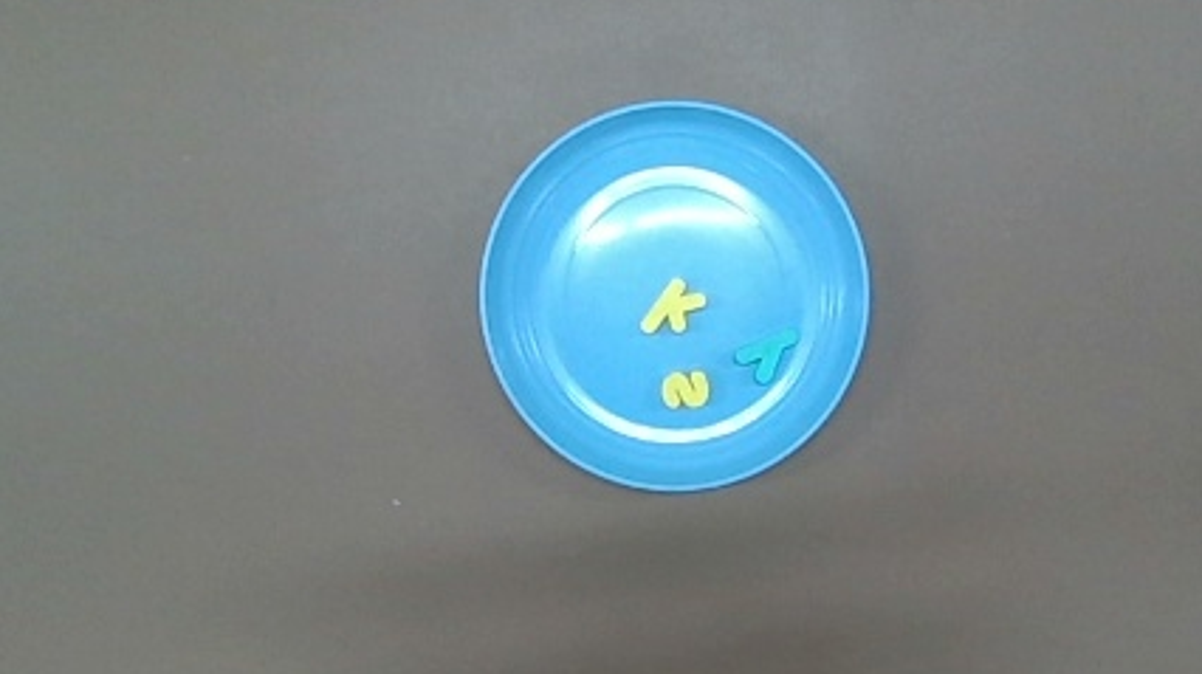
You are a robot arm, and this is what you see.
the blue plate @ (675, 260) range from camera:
569 millimeters
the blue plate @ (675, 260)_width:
197 millimeters
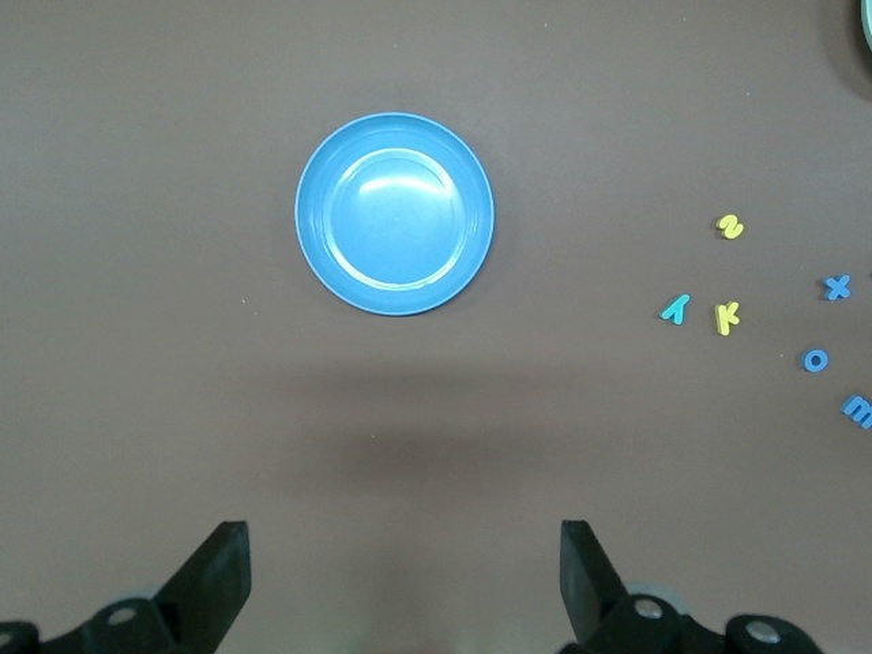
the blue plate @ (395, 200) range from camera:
537 millimeters
